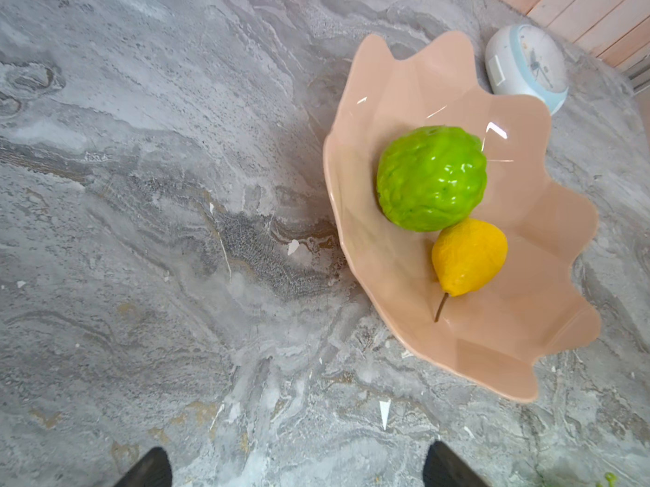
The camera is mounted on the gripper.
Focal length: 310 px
The fruit bowl at [526, 317] would linger in the frame longest under a pan in which direction, left or right? -> right
From which side should air be blown at the fruit bowl at [526, 317] to move it toward the photo's middle, right or left? -> right
With x growing to the right, is centre_x minus the bumpy lime-green ball at [431, 170]'s x greater than zero? -> no
